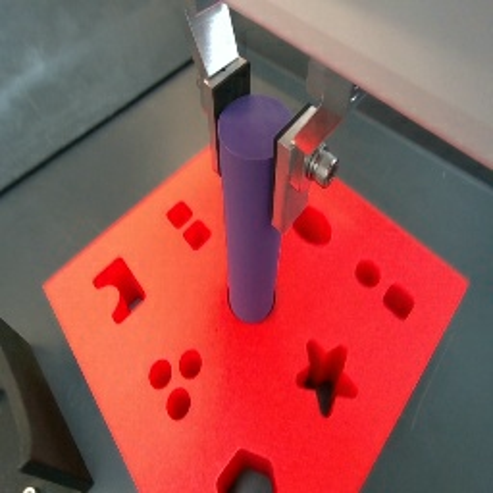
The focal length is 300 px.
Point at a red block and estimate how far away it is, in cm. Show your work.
Pixel: (193, 395)
Edges: (82, 252), (395, 419)
Span in the image = sqrt((395 - 82)**2 + (419 - 252)**2) = 355 px
Real span ~ 24.7 cm
Depth = focal length * real span / span in the image = 300 * 24.7 / 355 = 20.9 cm
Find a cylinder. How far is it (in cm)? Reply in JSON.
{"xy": [249, 128], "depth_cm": 12.4}
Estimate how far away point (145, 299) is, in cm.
22.6
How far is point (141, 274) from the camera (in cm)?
23.6
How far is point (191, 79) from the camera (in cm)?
46.2
